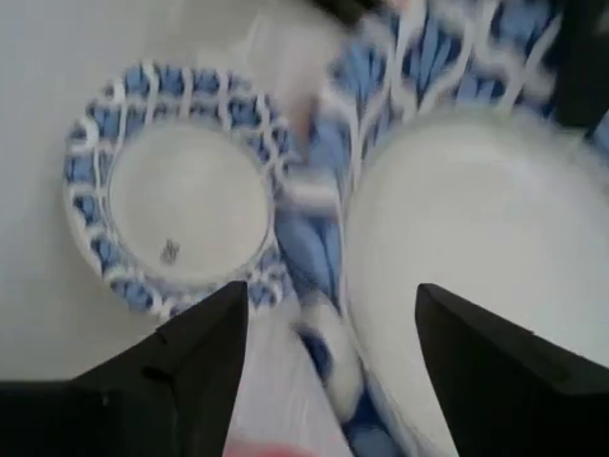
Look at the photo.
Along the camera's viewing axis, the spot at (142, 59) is 0.333 meters out.
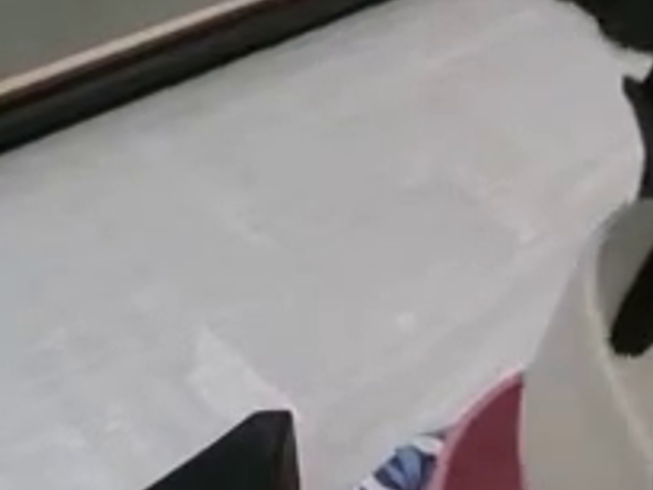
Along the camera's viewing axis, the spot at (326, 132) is 0.585 meters out.
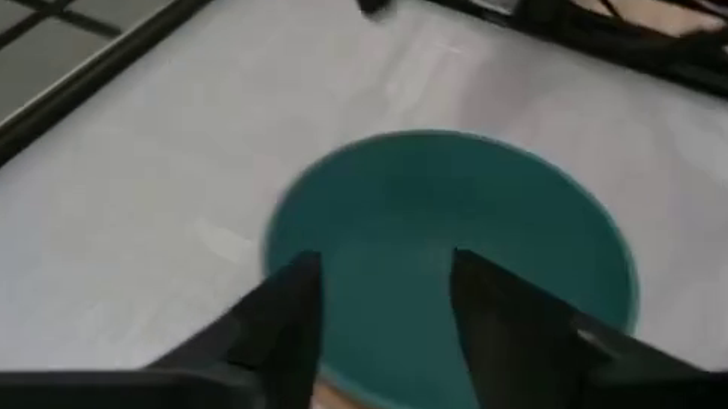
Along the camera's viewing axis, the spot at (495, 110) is 0.543 meters out.
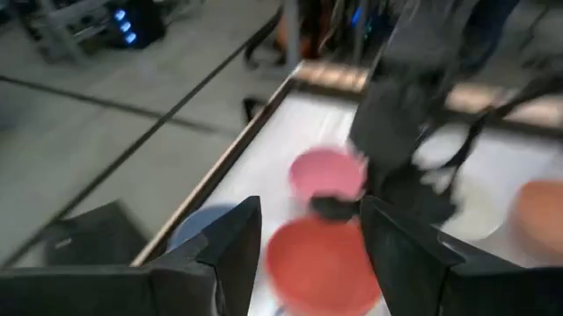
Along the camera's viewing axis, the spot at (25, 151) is 2.397 meters out.
